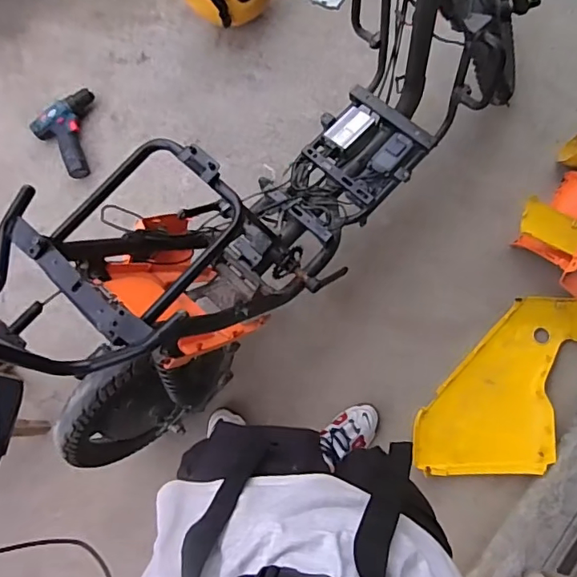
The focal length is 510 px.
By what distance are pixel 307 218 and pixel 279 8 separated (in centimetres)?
67.3

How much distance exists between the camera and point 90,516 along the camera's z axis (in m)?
1.323

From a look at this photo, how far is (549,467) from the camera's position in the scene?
3.760 ft

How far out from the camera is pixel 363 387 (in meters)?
1.299

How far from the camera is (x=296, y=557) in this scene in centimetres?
41.3

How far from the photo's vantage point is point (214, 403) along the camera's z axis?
1.267m

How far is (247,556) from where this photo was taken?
0.416m

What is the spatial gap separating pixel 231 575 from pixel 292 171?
2.873 feet

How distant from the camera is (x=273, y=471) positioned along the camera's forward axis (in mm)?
621

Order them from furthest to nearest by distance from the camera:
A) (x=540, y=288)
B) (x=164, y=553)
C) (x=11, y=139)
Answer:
(x=11, y=139), (x=540, y=288), (x=164, y=553)

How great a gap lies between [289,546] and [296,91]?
122.4 centimetres

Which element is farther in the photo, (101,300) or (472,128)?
(472,128)

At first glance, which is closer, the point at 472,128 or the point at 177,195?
the point at 472,128

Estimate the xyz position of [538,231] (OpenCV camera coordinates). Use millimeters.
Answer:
(609, -139, 1181)

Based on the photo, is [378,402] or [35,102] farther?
[35,102]

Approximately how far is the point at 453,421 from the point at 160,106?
111.5cm

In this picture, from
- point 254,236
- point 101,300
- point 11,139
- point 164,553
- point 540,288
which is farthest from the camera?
point 11,139

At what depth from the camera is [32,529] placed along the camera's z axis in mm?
1259

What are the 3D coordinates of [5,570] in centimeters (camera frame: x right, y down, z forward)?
(-66.8, 67.8, 129.3)

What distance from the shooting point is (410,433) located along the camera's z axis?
4.023 feet

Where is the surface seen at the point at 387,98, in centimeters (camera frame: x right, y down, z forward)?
(22.5, -41.9, 112.3)

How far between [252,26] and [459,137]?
2.032 ft

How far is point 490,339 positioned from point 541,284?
192 mm
